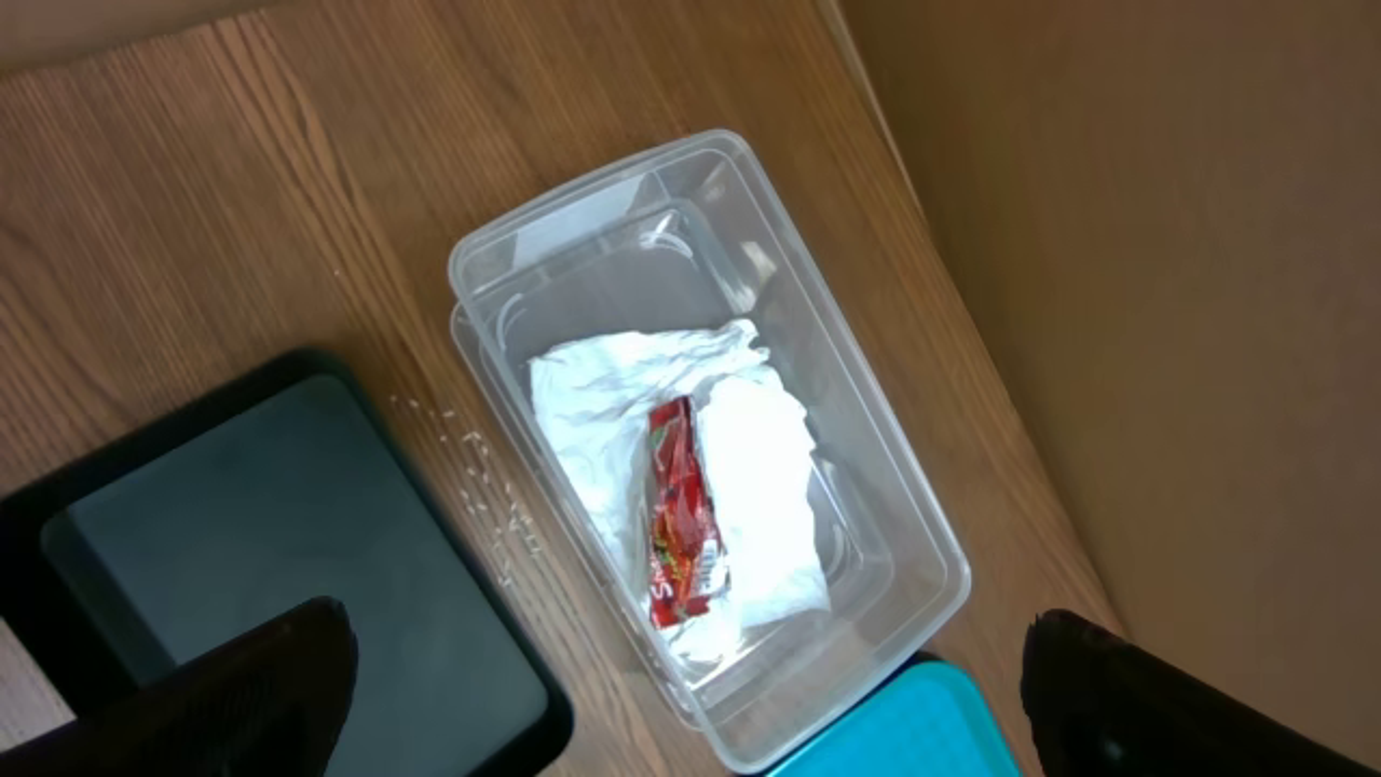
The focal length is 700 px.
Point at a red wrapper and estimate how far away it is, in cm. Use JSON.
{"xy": [687, 560], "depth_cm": 41.2}
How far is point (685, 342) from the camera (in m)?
0.463
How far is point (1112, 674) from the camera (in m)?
0.076
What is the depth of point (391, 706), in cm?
40.2
